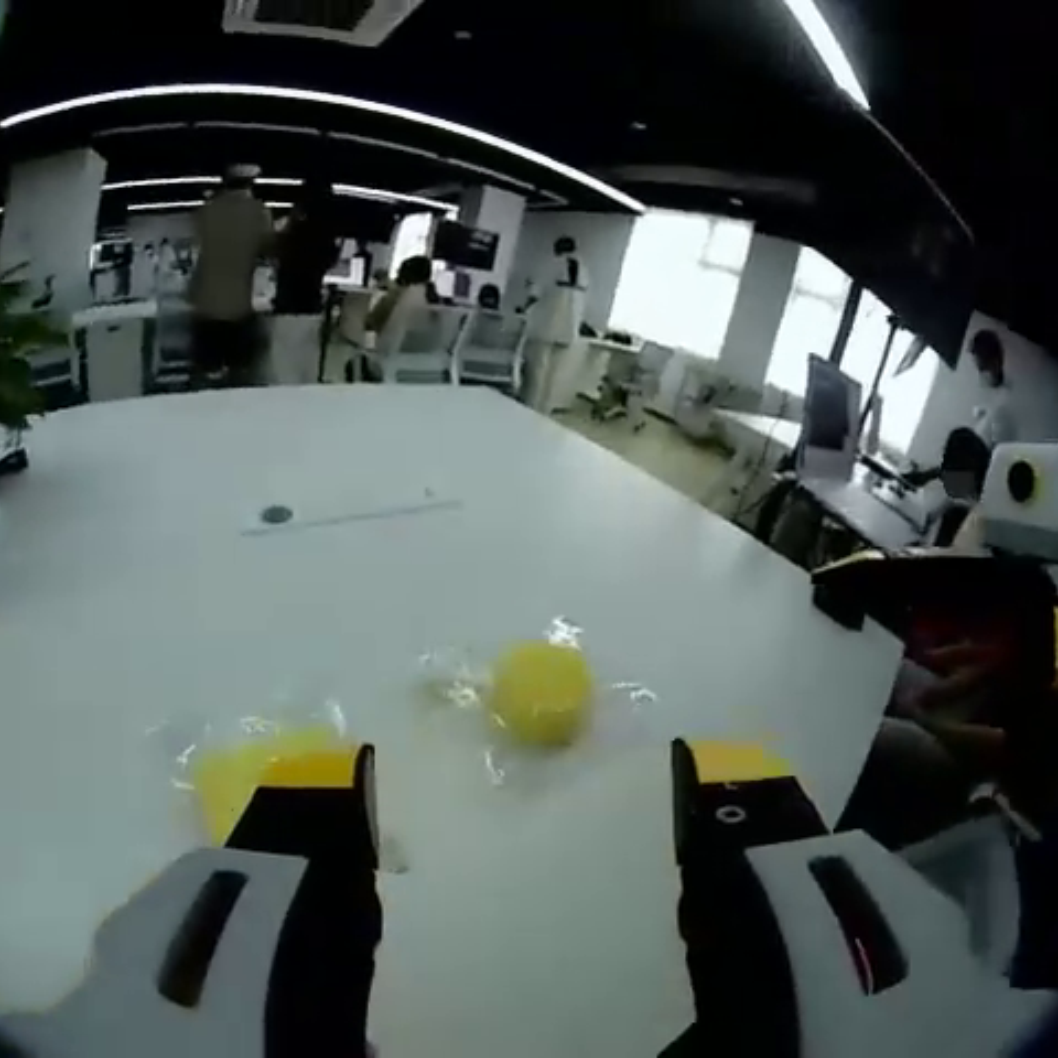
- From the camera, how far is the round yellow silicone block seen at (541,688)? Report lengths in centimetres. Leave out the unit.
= 31.8
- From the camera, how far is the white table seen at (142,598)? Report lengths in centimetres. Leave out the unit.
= 31.7
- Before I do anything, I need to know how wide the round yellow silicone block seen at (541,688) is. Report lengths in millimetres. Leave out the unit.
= 73
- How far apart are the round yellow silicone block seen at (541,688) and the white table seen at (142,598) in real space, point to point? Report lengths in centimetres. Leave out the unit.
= 36.5
